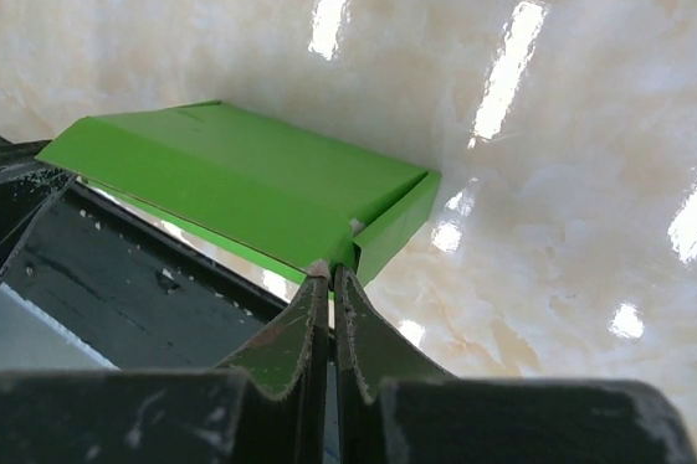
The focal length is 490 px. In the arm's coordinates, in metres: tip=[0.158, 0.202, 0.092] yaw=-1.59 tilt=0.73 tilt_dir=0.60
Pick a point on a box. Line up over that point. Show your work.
Box: pixel (235, 182)
Where the gripper would land: (373, 246)
Offset right in the picture ≈ -0.040 m
Offset up in the picture ≈ 0.024 m
Picture right, in the arm's axes = (cos(yaw), sin(yaw)) = (cos(-1.59), sin(-1.59)) = (-0.019, -1.000)
Picture up, in the arm's axes = (-sin(yaw), cos(yaw)) = (1.000, -0.019)
Move = offset right × picture right + offset up × picture up = -0.040 × (-0.019, -1.000) + 0.024 × (1.000, -0.019) = (0.025, 0.040) m
Target = tip + move = (0.158, 0.202) + (0.025, 0.040) = (0.183, 0.242) m
Distance to move = √(0.025² + 0.040²) = 0.047 m
Lined up already (within 0.02 m)? 0.047 ≥ 0.02, so no
